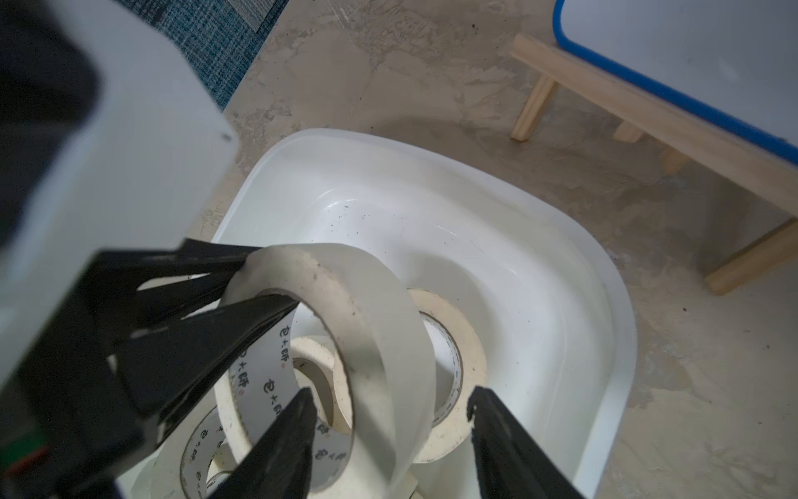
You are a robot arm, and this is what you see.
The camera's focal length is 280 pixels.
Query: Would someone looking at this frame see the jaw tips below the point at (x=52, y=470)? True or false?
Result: False.
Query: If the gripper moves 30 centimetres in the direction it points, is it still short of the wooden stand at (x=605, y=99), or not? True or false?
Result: False.
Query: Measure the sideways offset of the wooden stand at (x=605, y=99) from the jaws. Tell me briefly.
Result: About 13.2 centimetres right.
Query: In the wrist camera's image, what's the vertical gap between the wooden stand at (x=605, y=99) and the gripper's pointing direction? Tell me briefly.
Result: It's 8.7 centimetres up.
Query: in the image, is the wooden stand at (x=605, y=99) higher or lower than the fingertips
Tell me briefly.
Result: The wooden stand at (x=605, y=99) is higher in the image.
